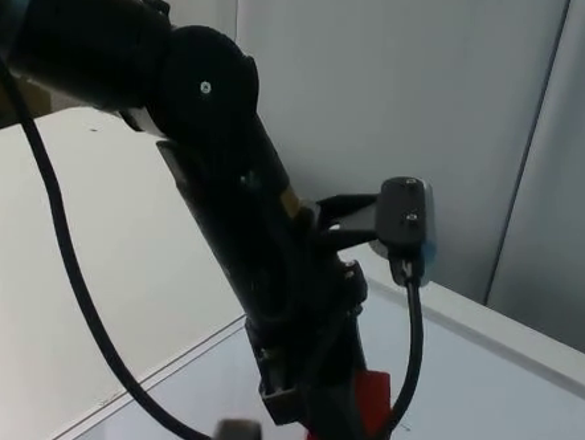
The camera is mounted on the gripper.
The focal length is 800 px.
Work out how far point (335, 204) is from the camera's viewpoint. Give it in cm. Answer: The camera is 46.4 cm from point (335, 204).
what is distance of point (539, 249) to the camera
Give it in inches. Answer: I'd say 32.9 in.
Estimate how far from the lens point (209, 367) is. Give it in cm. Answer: Looks like 68.7 cm.
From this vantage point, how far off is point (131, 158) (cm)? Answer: Roughly 102.4 cm.
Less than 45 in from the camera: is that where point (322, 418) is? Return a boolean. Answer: True
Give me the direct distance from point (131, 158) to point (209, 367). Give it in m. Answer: Best guess: 0.417 m.
